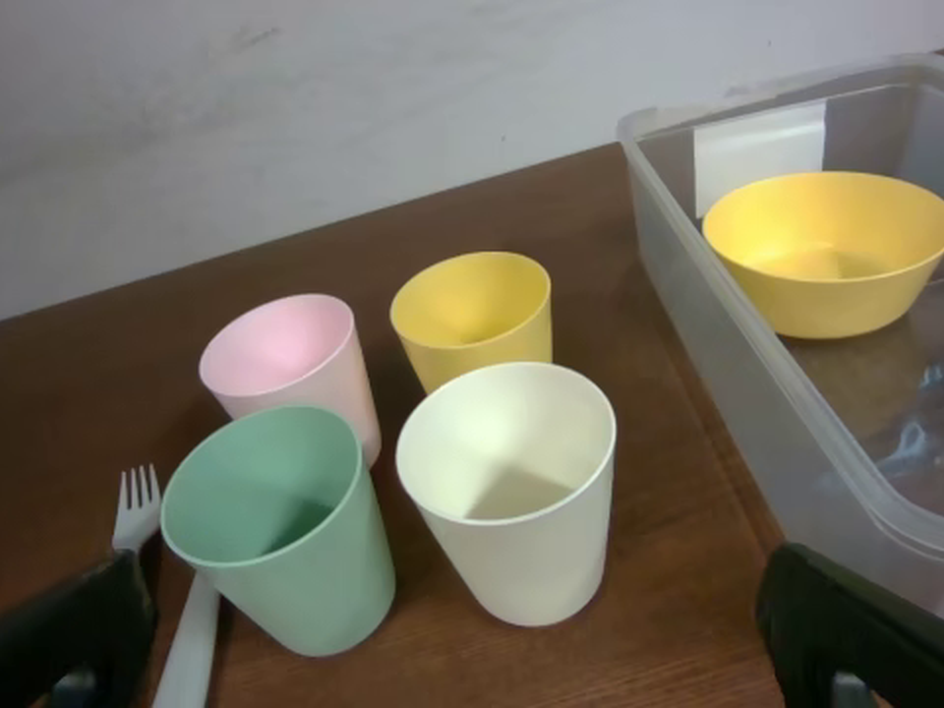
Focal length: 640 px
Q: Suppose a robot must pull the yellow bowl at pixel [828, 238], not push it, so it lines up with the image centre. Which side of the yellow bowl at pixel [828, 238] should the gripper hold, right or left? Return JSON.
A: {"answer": "left"}
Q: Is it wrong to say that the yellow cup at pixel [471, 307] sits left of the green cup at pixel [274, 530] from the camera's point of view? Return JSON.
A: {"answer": "yes"}
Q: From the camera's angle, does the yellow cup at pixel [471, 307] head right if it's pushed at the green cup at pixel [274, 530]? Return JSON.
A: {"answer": "no"}
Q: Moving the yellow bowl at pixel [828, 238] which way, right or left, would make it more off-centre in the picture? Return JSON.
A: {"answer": "right"}
